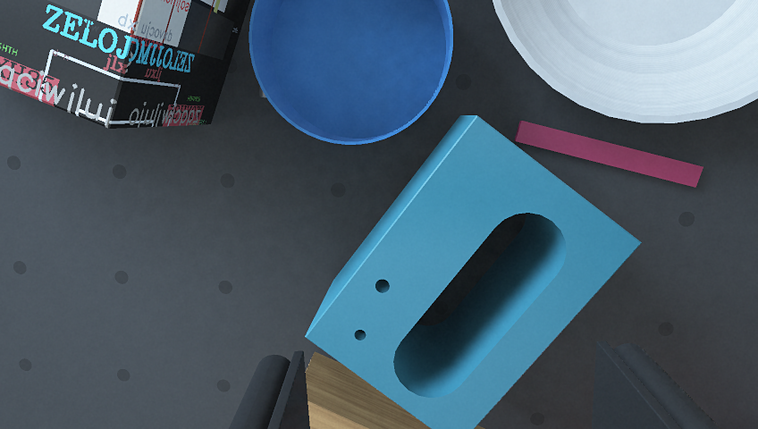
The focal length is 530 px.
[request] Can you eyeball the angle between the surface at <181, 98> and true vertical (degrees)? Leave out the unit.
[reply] 0
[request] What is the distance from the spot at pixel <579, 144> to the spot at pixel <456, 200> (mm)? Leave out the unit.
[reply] 89
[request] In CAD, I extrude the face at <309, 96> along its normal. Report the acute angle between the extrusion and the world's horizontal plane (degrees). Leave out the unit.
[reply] 90
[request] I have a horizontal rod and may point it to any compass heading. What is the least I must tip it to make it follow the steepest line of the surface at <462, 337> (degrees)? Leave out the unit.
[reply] 90
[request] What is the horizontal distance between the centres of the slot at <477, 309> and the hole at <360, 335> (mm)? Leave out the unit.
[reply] 43
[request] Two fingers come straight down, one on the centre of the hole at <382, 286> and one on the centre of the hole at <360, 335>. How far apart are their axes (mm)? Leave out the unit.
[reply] 20
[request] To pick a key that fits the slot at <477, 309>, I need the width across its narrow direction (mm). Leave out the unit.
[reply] 27
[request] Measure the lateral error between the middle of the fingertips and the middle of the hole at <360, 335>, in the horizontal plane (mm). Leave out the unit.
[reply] 38
